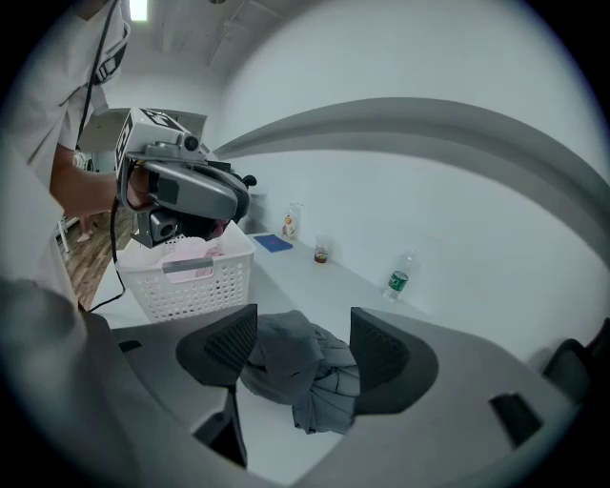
[request] Figure out whether the spot at pixel (310, 285) or the grey garment at (300, 367) is nearer the camera.
(A) the grey garment at (300, 367)
(B) the spot at pixel (310, 285)
[reply] A
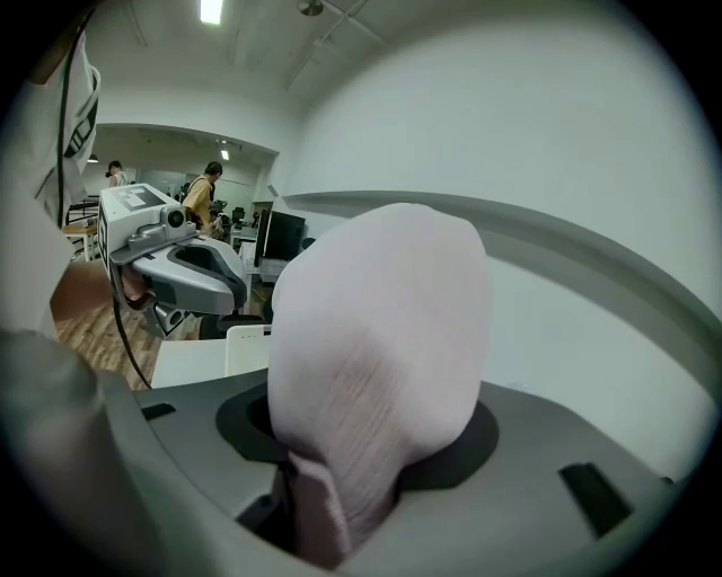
[request] Figure out whether the spot at pixel (459, 215) or the spot at pixel (244, 291) is nearer the camera.
(A) the spot at pixel (459, 215)
(B) the spot at pixel (244, 291)
[reply] B
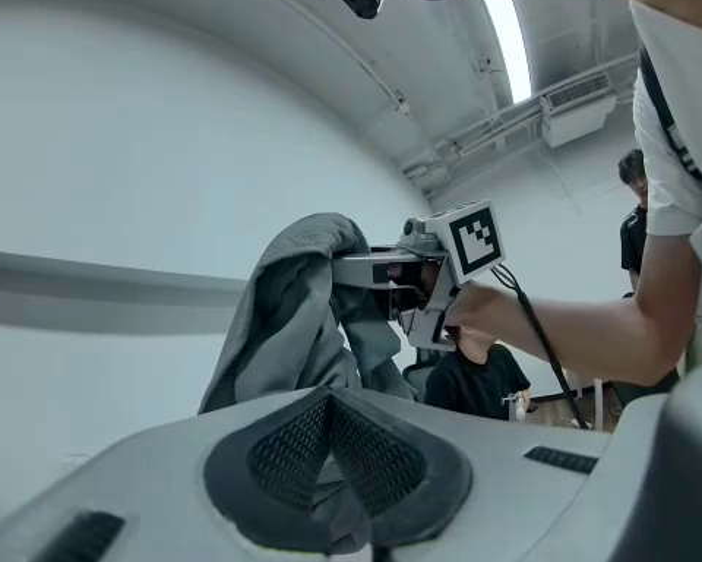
[request] Figure out whether the spot at pixel (505, 171) or the spot at pixel (468, 265) is nearer the camera.
(A) the spot at pixel (505, 171)
(B) the spot at pixel (468, 265)
[reply] B
